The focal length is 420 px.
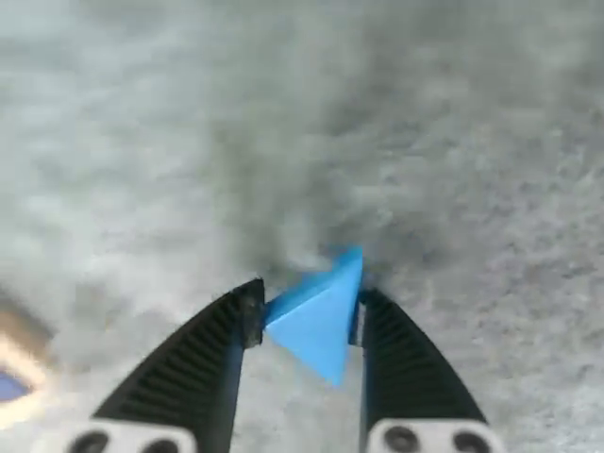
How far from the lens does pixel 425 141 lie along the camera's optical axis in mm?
101

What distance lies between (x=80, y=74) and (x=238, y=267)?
6.2 cm

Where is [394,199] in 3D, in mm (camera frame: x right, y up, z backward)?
(22, 7, -110)

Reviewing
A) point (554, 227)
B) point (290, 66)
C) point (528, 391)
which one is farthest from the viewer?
point (528, 391)

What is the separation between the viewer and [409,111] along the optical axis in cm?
9.8

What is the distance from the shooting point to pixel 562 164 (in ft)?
0.341

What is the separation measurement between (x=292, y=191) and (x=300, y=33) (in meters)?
0.038

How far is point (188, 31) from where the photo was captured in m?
0.090

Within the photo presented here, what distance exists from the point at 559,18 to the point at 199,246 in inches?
3.98

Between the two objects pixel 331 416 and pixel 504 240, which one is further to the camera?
pixel 331 416

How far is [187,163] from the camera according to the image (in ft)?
0.352

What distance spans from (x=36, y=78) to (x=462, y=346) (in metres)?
0.140

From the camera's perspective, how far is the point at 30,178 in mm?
111

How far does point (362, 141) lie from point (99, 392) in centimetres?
13.3

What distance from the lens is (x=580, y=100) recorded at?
0.095 meters

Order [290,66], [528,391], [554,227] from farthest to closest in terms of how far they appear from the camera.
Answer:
1. [528,391]
2. [554,227]
3. [290,66]

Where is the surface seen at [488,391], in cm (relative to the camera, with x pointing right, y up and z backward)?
(6.2, -5.8, -15.0)

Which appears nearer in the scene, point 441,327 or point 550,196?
point 550,196

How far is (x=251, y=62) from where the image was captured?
0.093 m

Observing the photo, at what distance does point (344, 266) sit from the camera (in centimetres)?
11.5

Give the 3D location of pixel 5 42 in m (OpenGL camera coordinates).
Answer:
(-0.067, 0.040, -0.092)

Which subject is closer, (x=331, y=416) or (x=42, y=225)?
(x=42, y=225)

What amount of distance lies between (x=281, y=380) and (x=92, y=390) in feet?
0.230
